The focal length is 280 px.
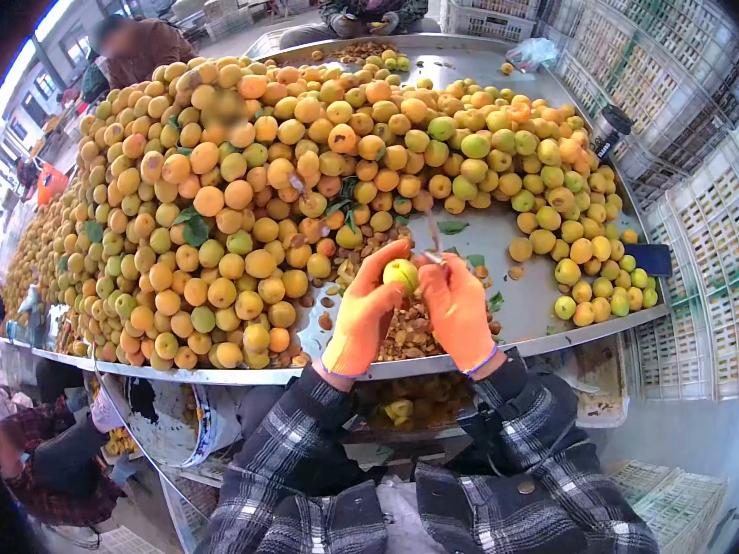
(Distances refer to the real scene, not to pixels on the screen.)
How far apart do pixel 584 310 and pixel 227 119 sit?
726 mm

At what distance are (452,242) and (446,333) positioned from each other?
26.4 cm

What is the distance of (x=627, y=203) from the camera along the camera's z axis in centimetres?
50.7

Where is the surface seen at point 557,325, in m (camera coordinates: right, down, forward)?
(0.361, 0.092, 0.453)

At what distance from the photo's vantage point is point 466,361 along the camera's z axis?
301 mm

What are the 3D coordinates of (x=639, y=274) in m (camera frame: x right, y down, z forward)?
(0.589, -0.010, 0.408)

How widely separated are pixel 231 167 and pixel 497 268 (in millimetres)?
495

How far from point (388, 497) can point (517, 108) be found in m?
0.648

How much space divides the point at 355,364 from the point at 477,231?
14.33 inches

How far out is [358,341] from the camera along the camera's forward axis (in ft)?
1.004

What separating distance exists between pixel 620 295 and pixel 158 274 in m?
0.839

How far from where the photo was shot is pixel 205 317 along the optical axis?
0.409 metres

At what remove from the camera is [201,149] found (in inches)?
14.05

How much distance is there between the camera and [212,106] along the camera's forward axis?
381 millimetres

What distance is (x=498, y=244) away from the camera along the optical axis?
51.0 centimetres

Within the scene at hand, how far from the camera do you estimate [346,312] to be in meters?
0.307

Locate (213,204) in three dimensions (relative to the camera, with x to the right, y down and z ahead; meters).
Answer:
(-0.242, -0.112, 0.380)

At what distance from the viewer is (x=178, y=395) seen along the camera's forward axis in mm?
721
